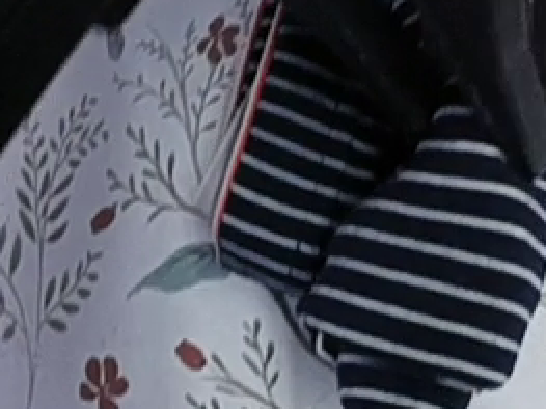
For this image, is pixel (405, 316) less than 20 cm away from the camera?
yes
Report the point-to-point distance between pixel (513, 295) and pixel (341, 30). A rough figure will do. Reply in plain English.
Looks like 6 cm.
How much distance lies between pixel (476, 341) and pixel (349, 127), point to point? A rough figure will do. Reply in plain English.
Close to 5 cm.
